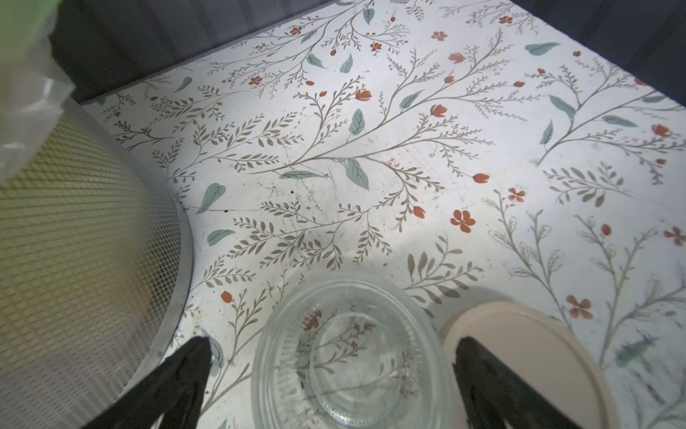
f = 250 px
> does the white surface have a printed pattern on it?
Yes, it's printed with leaves, stems and small flowers.
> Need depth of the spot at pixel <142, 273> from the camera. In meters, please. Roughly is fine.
Around 0.15 meters.
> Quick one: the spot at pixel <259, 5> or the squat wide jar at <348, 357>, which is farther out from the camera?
The spot at pixel <259, 5>.
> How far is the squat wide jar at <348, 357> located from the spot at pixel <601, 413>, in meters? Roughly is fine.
Around 0.13 meters.
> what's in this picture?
A gripper's dark fingers reach over a clear round container on a white surface with a leaf and flower pattern, with a pale round object to the right and a mesh bin on the left.
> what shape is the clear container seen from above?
round
